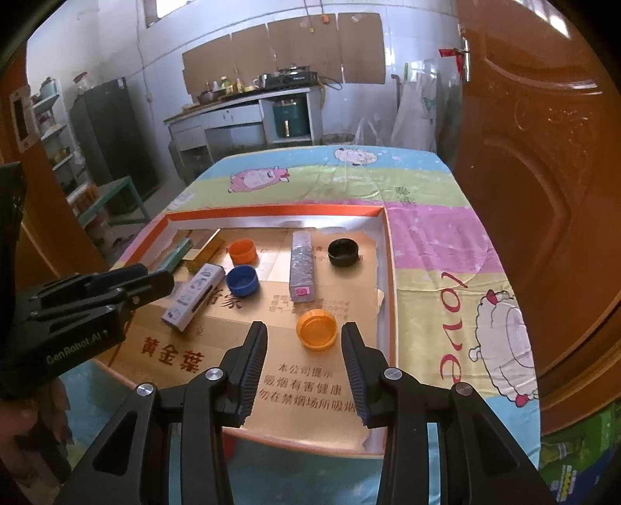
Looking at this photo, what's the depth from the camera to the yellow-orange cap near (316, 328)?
17 centimetres.
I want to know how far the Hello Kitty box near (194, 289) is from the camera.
21 centimetres.
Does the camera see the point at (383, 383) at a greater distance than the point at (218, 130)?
No.
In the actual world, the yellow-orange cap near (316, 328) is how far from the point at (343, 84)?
195 centimetres.
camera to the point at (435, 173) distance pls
37 centimetres.
